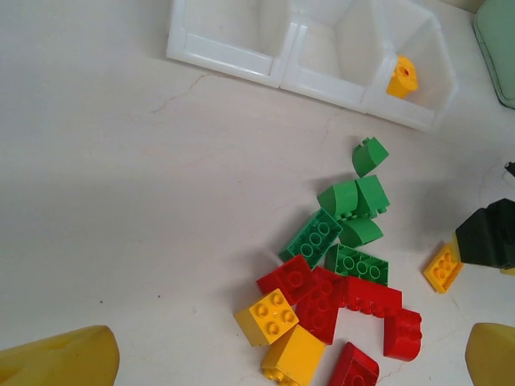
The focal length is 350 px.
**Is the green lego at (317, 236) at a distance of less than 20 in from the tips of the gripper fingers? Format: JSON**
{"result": true}

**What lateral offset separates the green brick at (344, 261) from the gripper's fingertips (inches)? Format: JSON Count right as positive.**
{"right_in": 2.2}

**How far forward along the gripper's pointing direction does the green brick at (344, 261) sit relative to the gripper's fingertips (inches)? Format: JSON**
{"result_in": 8.7}

